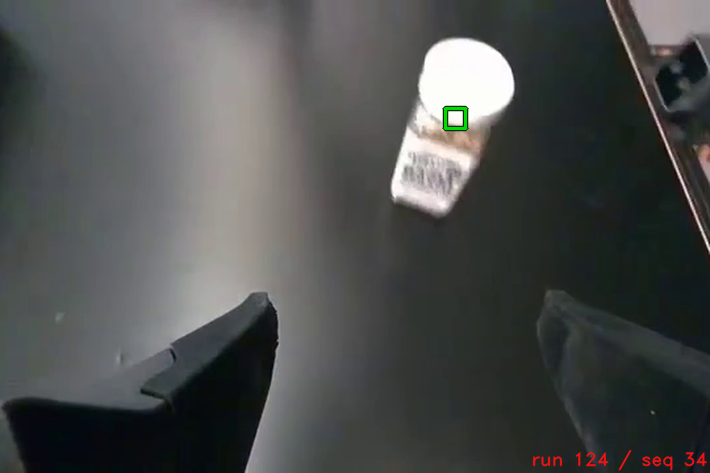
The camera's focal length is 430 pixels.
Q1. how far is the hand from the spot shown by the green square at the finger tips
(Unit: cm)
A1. 12.8

